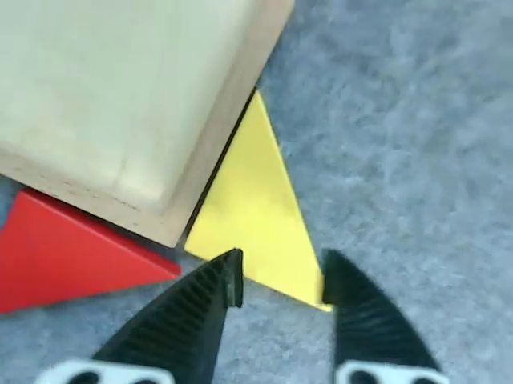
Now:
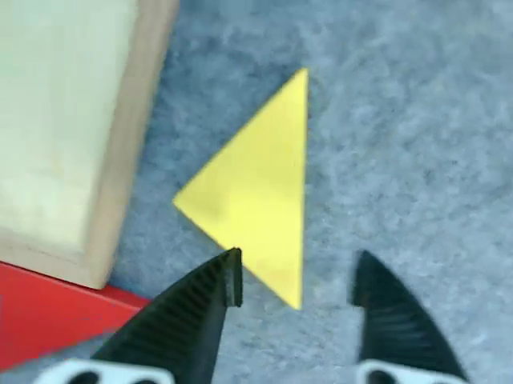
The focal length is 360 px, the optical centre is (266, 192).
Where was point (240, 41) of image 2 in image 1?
[330, 26]
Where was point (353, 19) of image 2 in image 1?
[436, 28]
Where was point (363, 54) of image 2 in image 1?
[438, 63]
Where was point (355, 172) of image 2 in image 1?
[406, 173]
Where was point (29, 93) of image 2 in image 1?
[111, 31]
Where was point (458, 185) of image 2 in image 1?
[494, 202]
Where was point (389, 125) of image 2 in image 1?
[447, 133]
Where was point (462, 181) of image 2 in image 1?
[499, 199]
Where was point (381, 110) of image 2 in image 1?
[442, 118]
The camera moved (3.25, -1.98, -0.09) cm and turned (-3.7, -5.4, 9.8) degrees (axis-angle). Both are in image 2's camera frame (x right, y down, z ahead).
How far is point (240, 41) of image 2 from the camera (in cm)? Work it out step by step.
In image 1: (330, 26)
Lens distortion: small
With the camera's turn undone = (330, 26) rotated by (3.7, 5.4, -9.8) degrees = (335, -18)
Shift in x = 335 - 240 = 95 px
Pixels from centre = 335 - 266 = 69 px
Depth = (focal length * move right - pixels from centre * move ahead) / shift = (360 * 3.25 - 69 * (-0.09)) / 95 = (1170 - (-6.21)) / 95 = 1176.21 / 95 = 12.4 cm
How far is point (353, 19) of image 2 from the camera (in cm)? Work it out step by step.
In image 1: (436, 28)
Lens distortion: small
With the camera's turn undone = (436, 28) rotated by (3.7, 5.4, -9.8) degrees = (451, -42)
Shift in x = 451 - 353 = 98 px
Pixels from centre = 451 - 266 = 185 px
Depth = (focal length * move right - pixels from centre * move ahead) / shift = (360 * 3.25 - 185 * (-0.09)) / 98 = (1170 - (-16.65)) / 98 = 1186.65 / 98 = 12.1 cm
